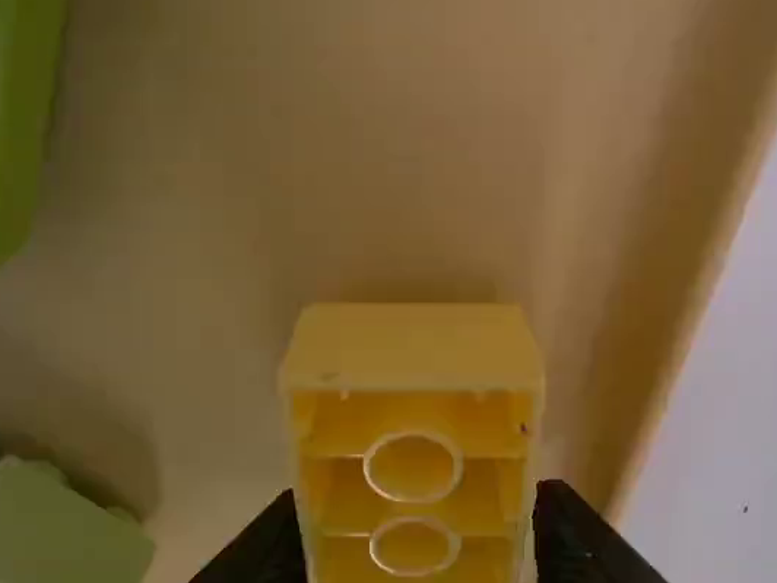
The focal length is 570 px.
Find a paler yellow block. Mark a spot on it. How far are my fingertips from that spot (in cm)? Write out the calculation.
Where the fingertips would meet: at (425, 515), depth ≈ 9.5 cm
Paler yellow block: at (415, 401), depth ≈ 7.1 cm
Ahead = object depth - fingertip depth = 7.1 - 9.5 = -2.4 cm
Right of the fingertips ≈ -0.1 cm
Down from the fingertips ≈ -2.3 cm
Total distance = sqrt(ahead^2 + right^2 + down^2) = sqrt((-2.4)^2 + (-0.1)^2 + (-2.3)^2) = 3.3 cm
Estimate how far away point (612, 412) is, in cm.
9.8
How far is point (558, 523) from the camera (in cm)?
7.9
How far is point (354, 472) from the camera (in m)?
0.079
